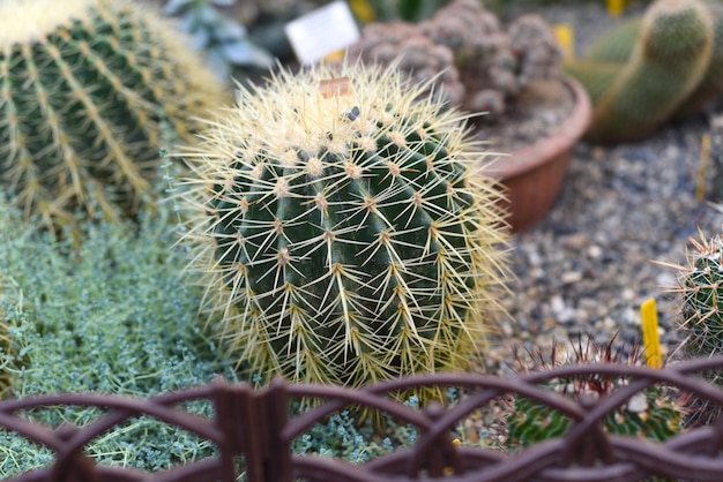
The breadth of the cactus crown at x=345, y=228 is about 0.27 m.
Out of the cactus crown at x=345, y=228 and the terracotta pot, the one further from the camera is the terracotta pot.
The vector from the terracotta pot at x=542, y=165 to the cactus crown at x=345, y=228 has a length of 0.49 m.
